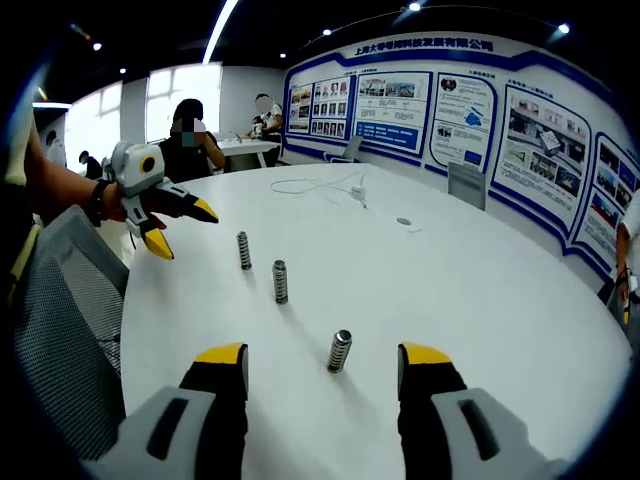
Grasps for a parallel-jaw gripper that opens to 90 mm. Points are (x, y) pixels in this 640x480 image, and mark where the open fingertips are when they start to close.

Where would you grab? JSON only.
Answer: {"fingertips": [[316, 351], [360, 355]]}

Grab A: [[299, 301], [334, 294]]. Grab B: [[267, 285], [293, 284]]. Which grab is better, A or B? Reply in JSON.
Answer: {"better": "B", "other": "misses"}

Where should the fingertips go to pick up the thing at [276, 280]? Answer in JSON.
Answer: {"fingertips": [[266, 284], [293, 283]]}

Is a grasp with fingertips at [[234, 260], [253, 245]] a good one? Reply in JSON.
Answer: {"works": true}

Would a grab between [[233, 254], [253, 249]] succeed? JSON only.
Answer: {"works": true}

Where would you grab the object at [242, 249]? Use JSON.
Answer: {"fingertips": [[229, 257], [257, 248]]}

